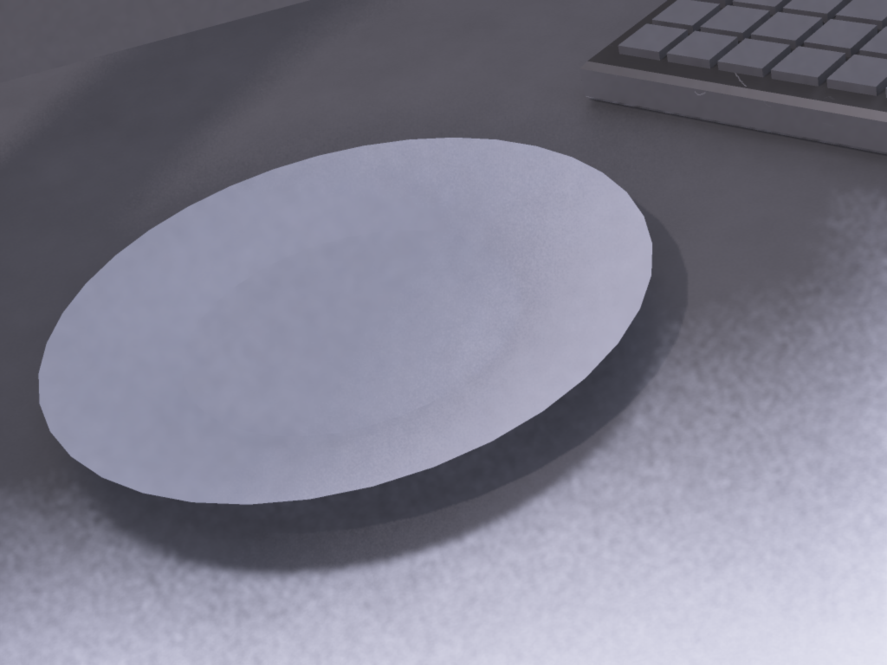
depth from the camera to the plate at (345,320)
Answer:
Around 45.7 centimetres.
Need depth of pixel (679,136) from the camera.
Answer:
Around 50.9 centimetres.
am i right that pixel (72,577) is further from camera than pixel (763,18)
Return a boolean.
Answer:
False
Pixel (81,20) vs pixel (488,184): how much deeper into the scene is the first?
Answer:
Around 33.3 centimetres.
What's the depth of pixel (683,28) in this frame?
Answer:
Around 53.5 centimetres.
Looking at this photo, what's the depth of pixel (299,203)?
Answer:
Around 50.4 centimetres.
